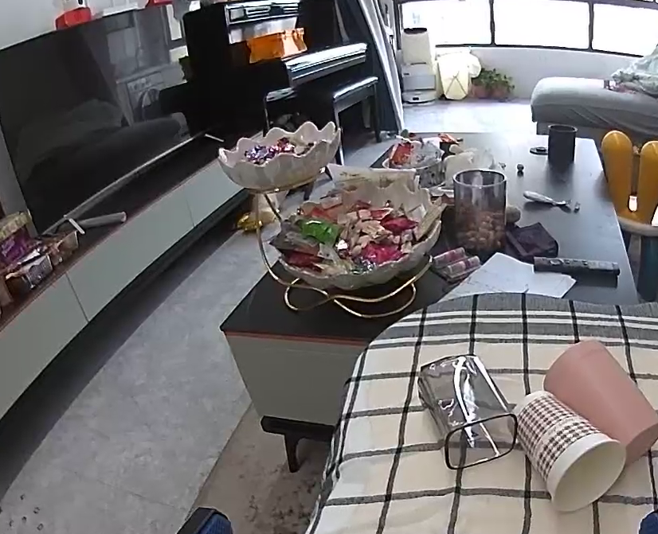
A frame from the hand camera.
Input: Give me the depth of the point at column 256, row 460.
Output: 3.5 feet
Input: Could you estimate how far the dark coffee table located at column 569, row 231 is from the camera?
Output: 3.0 feet
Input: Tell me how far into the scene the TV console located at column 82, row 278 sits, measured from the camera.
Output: 4.7 feet
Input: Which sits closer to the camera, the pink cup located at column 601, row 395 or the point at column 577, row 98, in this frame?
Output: the pink cup located at column 601, row 395
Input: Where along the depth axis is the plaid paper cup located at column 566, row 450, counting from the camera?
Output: 1.0 feet
